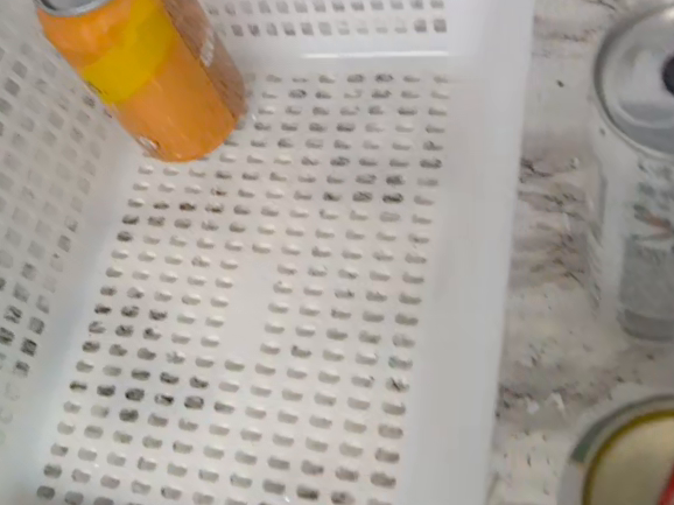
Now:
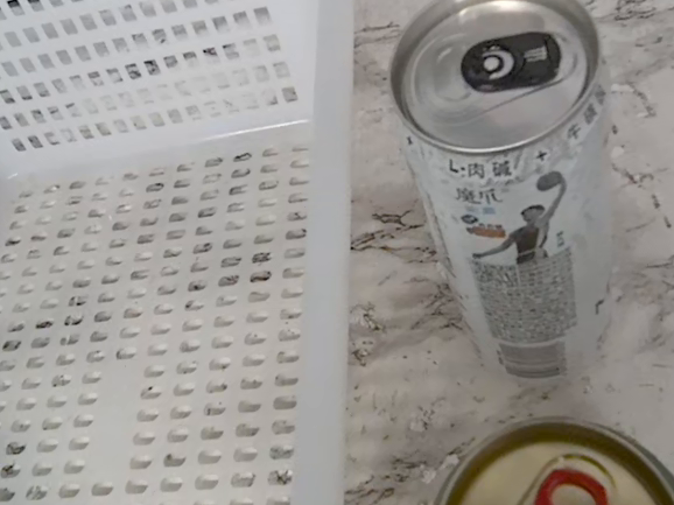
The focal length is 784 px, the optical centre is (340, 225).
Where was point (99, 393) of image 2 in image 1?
[235, 279]
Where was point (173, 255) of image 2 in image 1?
[310, 163]
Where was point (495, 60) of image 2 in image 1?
out of view
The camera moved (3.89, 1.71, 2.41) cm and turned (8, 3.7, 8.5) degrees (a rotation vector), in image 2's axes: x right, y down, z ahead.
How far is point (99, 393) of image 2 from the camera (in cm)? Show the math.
Match in image 1: (235, 279)
Lens distortion: small, but non-square pixels can throw off triangulation
Depth ~ 35.0 cm
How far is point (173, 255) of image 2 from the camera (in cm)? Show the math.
Match in image 1: (310, 163)
Lens distortion: small
Without the rotation = (310, 163) rotated by (-8, -3.7, -8.5) degrees = (258, 281)
Disparity in x = 258 - 173 = 85 px
Pixels from centre = 258 - 340 = -82 px
Depth = (focal length * move right - pixels from centre * move ahead) / disparity = (784 * 3.89 - (-82) * 2.41) / 85 = (3049.76 - (-197.62)) / 85 = 3247.38 / 85 = 38.2 cm
